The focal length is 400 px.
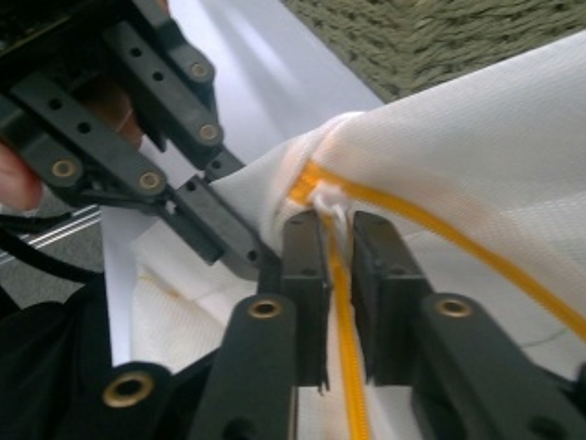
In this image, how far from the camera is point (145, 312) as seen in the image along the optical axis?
16.2 cm

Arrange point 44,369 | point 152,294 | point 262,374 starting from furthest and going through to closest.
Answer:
point 44,369
point 152,294
point 262,374

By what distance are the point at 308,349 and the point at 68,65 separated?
0.12m

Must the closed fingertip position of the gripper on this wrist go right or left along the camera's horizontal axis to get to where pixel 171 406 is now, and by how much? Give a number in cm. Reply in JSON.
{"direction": "left", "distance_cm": 2.7}

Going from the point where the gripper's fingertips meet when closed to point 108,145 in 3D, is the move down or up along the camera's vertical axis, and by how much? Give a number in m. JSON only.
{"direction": "up", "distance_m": 0.028}

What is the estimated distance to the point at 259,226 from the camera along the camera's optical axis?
0.367ft

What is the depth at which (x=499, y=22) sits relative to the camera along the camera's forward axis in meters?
0.18

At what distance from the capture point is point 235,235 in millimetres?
104

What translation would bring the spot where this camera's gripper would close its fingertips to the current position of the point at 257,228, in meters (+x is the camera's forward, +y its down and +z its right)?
(0.000, -0.004, -0.021)

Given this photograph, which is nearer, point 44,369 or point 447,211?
point 447,211

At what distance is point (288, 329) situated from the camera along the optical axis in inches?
2.39

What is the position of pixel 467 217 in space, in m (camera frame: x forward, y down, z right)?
(0.100, -0.001, 0.045)

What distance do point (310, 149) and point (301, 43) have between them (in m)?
0.20

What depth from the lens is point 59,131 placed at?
0.367ft

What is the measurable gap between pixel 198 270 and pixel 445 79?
14.5 cm

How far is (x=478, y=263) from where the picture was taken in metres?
0.11

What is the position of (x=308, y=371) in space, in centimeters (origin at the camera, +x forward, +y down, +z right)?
(7.4, 2.8, 0.3)

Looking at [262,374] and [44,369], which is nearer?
[262,374]

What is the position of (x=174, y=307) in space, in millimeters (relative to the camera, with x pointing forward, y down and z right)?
(161, 35, -48)

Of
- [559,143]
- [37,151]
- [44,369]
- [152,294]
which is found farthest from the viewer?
[44,369]

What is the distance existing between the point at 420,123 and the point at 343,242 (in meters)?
0.03

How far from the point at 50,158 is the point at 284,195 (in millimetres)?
65

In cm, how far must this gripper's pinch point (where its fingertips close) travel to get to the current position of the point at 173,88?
6.9

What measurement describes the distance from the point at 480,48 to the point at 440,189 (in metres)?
0.12

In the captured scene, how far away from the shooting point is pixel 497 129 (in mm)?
86

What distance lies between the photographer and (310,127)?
0.21 meters
